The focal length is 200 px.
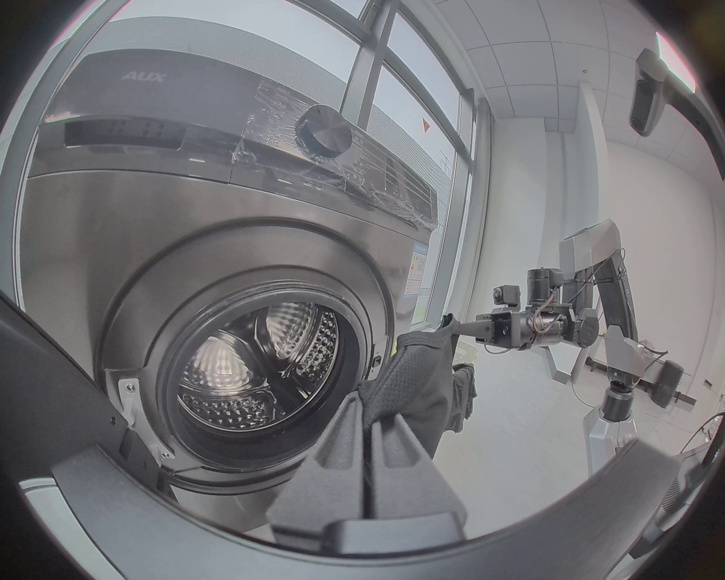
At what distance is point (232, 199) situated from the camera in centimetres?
14.2

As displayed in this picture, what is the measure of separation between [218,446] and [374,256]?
0.385m

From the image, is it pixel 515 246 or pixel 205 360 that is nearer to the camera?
pixel 205 360

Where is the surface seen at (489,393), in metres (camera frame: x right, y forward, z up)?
(0.804, 1.020, -0.655)

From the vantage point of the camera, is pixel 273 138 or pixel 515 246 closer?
pixel 273 138

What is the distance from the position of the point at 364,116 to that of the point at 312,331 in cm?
100.9

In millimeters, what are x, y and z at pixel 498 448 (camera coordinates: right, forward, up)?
(601, 605, -700)

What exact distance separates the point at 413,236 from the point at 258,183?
0.274 meters

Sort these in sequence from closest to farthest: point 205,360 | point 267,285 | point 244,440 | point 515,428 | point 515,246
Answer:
point 267,285 → point 244,440 → point 205,360 → point 515,428 → point 515,246

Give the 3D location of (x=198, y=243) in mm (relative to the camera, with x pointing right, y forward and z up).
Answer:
(-143, 137, 40)

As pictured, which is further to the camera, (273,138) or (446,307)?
(446,307)

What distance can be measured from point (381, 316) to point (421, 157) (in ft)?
5.121

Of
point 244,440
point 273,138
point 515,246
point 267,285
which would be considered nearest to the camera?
point 273,138

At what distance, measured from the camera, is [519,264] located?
1.857 meters

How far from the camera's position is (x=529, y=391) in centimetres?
103.0

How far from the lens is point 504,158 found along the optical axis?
1790 millimetres

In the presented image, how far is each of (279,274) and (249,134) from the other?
5.58 inches

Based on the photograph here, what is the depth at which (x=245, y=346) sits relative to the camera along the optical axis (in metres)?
0.473

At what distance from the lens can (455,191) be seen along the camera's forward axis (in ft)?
5.965

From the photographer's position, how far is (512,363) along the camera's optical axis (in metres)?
1.466

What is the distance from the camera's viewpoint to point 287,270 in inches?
8.43

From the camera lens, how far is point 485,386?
109.5cm

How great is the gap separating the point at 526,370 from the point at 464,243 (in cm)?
142.4
